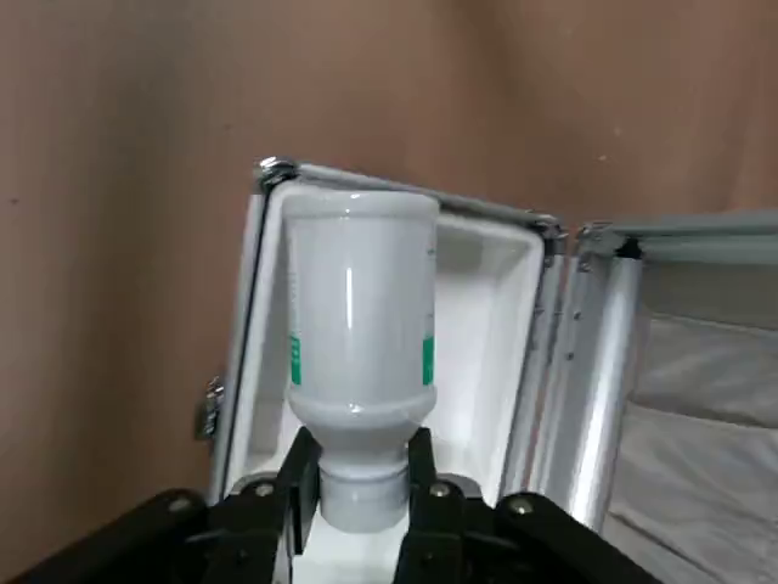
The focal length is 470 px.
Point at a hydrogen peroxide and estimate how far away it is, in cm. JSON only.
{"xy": [360, 316], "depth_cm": 12.4}
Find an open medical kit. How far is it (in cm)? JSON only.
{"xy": [488, 330], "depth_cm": 28.1}
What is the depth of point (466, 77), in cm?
34.9
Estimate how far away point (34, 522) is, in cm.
31.2
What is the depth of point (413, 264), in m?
0.127
